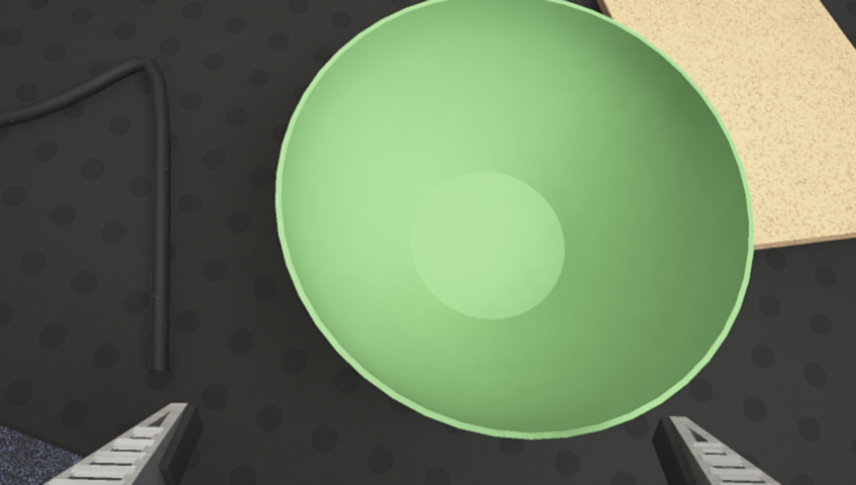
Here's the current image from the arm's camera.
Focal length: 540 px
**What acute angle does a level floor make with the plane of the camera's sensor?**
19°

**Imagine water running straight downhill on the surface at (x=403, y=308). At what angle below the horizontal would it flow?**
44°

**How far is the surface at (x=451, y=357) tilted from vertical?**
42°

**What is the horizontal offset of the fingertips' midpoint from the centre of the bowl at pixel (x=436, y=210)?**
7.6 cm

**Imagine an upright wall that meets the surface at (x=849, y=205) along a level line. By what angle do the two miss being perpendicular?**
10°

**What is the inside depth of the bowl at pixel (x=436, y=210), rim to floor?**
5.6 cm

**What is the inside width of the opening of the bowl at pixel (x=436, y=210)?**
14.6 cm

